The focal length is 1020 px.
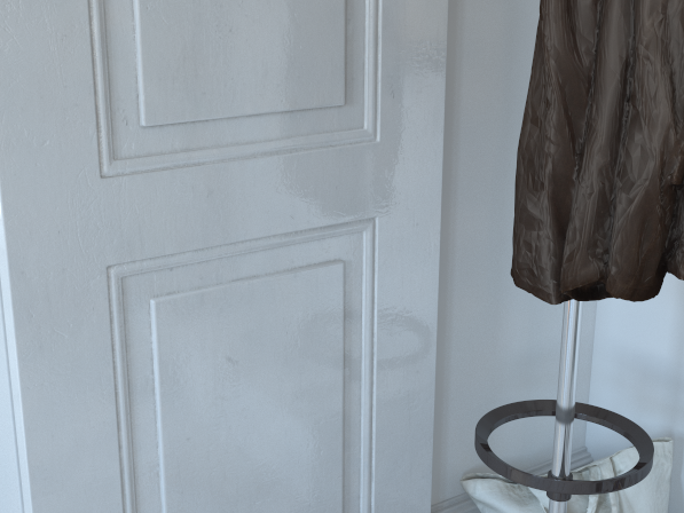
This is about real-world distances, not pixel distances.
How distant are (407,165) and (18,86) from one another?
585 mm

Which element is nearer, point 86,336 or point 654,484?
point 86,336

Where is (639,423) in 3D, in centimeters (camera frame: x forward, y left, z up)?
(193, -56, -32)

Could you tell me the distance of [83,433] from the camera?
130 cm

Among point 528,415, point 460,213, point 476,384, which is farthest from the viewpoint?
point 476,384

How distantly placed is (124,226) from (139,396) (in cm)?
24

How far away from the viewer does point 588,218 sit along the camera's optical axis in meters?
1.23

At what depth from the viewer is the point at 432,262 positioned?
158 cm

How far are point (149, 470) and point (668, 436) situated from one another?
1.00 metres

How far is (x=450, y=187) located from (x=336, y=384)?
39cm

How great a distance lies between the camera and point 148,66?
1.23 metres

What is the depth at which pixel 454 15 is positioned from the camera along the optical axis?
5.22ft

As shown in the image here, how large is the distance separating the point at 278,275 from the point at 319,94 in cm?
26

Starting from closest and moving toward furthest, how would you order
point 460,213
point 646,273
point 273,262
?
point 646,273, point 273,262, point 460,213

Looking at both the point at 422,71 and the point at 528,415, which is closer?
the point at 422,71

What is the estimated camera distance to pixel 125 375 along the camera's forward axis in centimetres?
132

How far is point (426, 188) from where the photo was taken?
5.03ft

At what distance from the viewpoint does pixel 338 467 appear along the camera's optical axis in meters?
1.57

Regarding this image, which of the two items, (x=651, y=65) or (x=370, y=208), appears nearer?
(x=651, y=65)

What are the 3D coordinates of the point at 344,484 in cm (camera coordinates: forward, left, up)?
(160, 0, -36)

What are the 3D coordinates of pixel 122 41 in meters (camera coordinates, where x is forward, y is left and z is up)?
(1.21, 0.26, 0.26)

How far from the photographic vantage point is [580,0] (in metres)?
1.20

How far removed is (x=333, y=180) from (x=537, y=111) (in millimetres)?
302
